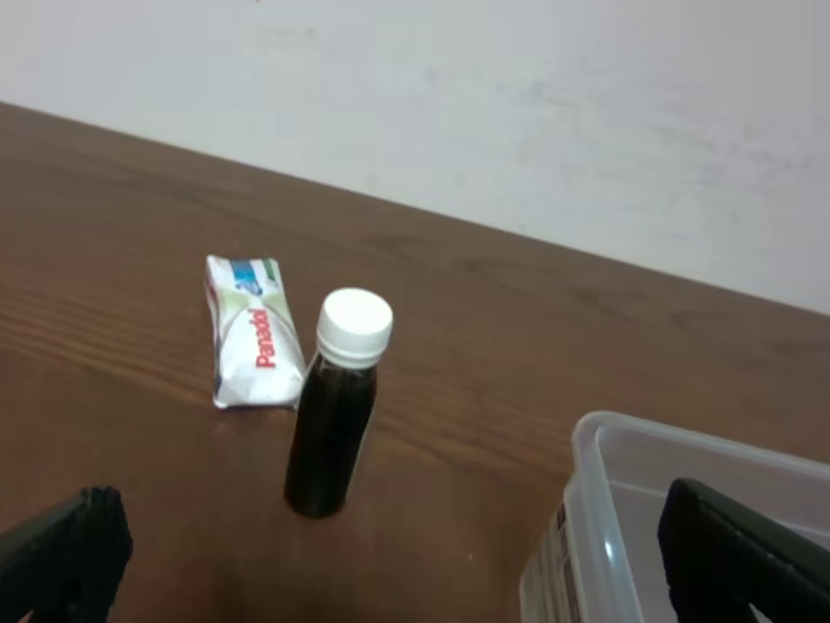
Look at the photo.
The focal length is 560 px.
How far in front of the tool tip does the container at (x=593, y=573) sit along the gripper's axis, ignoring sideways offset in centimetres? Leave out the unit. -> 4.1
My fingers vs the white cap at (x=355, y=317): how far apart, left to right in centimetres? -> left: 1.0
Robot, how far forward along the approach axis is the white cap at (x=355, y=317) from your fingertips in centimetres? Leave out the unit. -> 12.8
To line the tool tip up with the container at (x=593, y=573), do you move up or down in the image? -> down
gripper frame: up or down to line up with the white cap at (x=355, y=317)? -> down
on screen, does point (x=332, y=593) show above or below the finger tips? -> below
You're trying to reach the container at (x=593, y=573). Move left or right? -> right
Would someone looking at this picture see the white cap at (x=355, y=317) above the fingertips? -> yes
